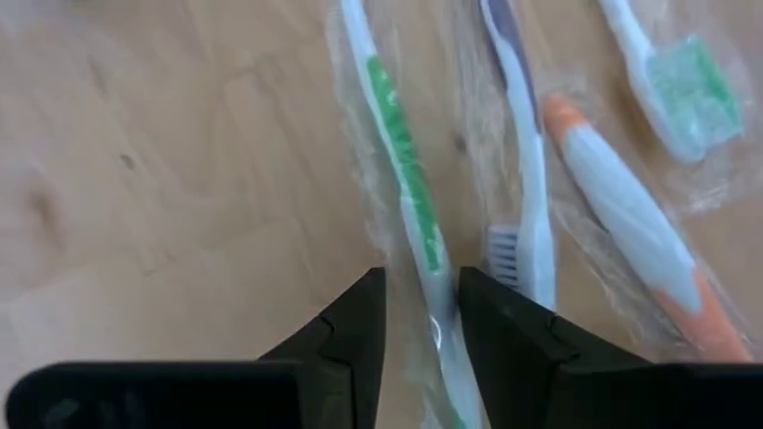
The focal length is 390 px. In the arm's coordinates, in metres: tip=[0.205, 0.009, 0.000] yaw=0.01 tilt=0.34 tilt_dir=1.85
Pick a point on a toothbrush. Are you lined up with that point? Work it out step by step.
Toothbrush: at (650, 243)
Going straight down, the gripper lands at: (420, 280)
Error right in the picture ≈ 0.065 m
Error up in the picture ≈ 0.010 m
Picture right, in the arm's axes = (cos(yaw), sin(yaw)) = (cos(0.01), sin(0.01)) = (1.000, 0.010)
Picture up, in the arm's axes = (-sin(yaw), cos(yaw)) = (-0.010, 1.000)
Move = error right * picture right + error up * picture up = 0.065 * (1.000, 0.010) + 0.010 * (-0.010, 1.000) = (0.065, 0.011) m
Goal = tip + move = (0.205, 0.009) + (0.065, 0.011) = (0.270, 0.020) m
Distance to move = sqrt(0.065^2 + 0.011^2) = 0.066 m
Lined up (within 0.02 m)? 0.066 >= 0.02, so no
